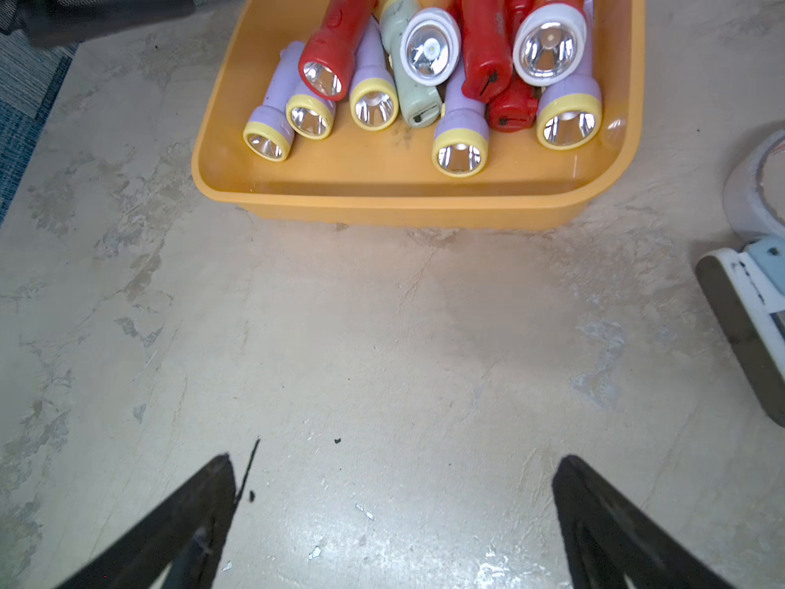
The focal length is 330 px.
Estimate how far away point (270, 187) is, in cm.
36.3
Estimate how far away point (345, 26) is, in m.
0.30
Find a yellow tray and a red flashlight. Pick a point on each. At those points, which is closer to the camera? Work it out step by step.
Yellow tray: pixel (360, 176), depth ≈ 33.2 cm
Red flashlight: pixel (328, 60), depth ≈ 28.7 cm
Depths: 28.7 < 33.2
Closer to the camera: red flashlight
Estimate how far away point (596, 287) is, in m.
0.25
